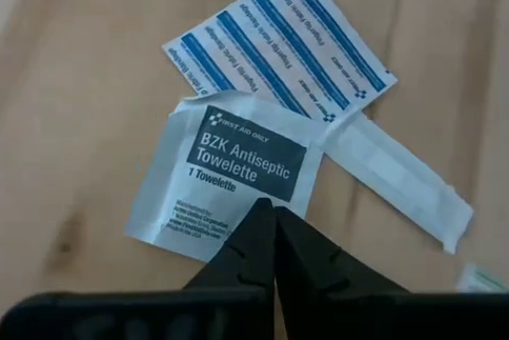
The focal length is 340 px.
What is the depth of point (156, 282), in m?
0.093
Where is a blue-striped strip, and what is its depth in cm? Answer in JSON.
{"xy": [279, 88], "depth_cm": 10.9}
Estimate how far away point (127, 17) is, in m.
0.106
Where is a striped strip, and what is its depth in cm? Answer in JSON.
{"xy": [293, 38], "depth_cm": 11.4}
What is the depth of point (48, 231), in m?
0.090
